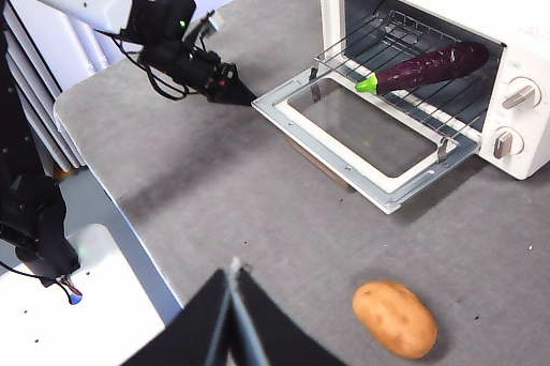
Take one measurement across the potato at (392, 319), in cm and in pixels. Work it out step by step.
True span ≈ 5.9 cm
Edge pixels: (374, 336), (417, 298)
Span in the image = √((417 − 374)² + (336 − 298)²) = 57 px
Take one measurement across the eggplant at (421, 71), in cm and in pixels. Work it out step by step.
True span ≈ 3.8 cm
Edge pixels: (417, 56), (426, 84)
Span in the image = √((426 − 417)² + (84 − 56)²) = 29 px
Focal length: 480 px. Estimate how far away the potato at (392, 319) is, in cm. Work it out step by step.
Distance = focal length × true span / span in the image = 480 × 5.9 / 57 = 49.7 cm
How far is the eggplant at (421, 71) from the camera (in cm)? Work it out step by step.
Distance = focal length × true span / span in the image = 480 × 3.8 / 29 = 62.9 cm
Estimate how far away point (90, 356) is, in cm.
58.8
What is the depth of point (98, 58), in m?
1.61
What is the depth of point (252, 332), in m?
0.09
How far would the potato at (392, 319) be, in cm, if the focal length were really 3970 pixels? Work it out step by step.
Distance = focal length × true span / span in the image = 3970 × 5.9 / 57 = 410.9 cm
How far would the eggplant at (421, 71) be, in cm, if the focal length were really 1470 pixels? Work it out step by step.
Distance = focal length × true span / span in the image = 1470 × 3.8 / 29 = 192.6 cm
